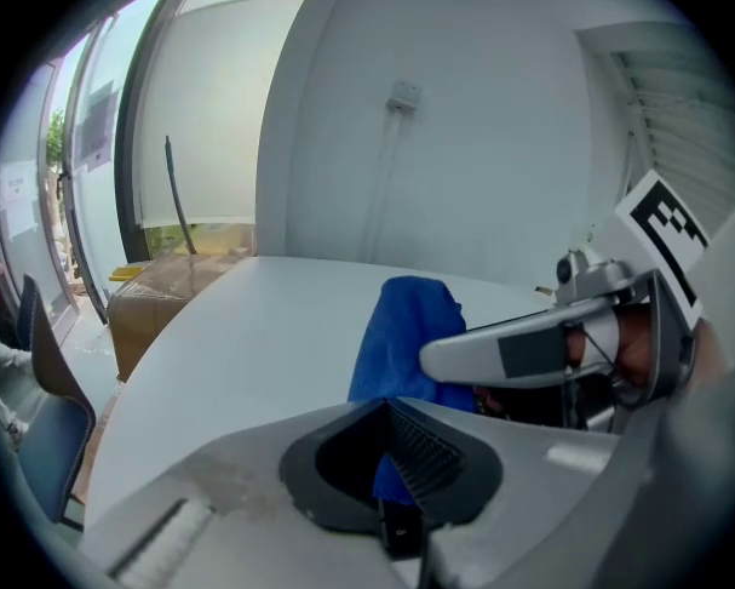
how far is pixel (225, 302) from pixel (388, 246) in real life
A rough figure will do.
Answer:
About 0.49 metres.
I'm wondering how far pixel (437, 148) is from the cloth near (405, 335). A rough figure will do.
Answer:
About 0.63 metres.
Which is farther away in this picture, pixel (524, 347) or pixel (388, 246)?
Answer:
Pixel (388, 246).
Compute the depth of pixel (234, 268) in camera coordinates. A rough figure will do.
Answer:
About 0.35 metres.
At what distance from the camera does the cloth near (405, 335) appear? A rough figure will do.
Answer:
About 0.11 metres.
